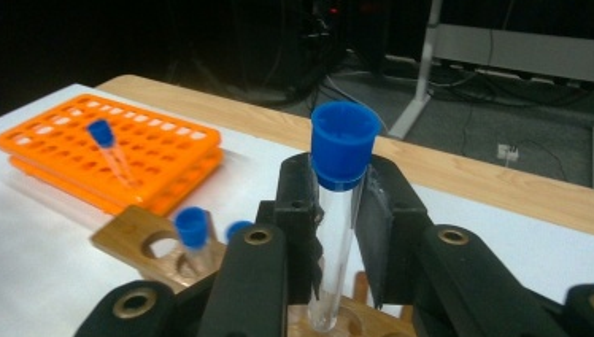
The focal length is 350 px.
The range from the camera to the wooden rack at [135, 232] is 0.222m.
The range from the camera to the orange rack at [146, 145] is 0.364m.
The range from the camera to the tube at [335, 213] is 0.080m.
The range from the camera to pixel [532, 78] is 1.820m.
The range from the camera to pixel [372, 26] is 1.668m.
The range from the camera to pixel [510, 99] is 1.707m.
